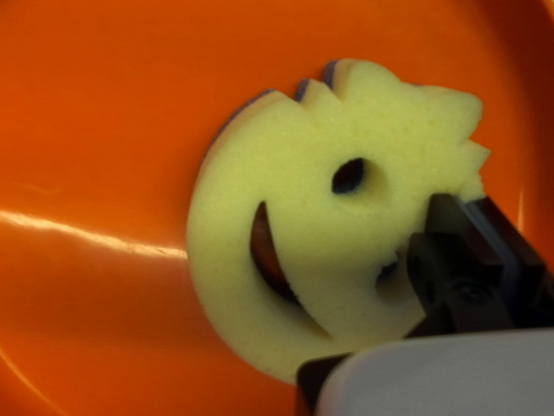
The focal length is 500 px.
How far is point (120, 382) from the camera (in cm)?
19.8
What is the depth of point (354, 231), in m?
0.159
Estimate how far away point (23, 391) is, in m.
0.189
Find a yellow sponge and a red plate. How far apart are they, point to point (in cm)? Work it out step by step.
Yellow sponge: pixel (279, 159), depth ≈ 15.3 cm
Red plate: pixel (45, 112), depth ≈ 16.7 cm
Gap in the image plane ≈ 7.9 cm
Depth gap = 16.7 - 15.3 = 1.4 cm
Total distance = √(gap in the image plane² + depth gap²) = √(7.9² + 1.4²) = 8.0 cm
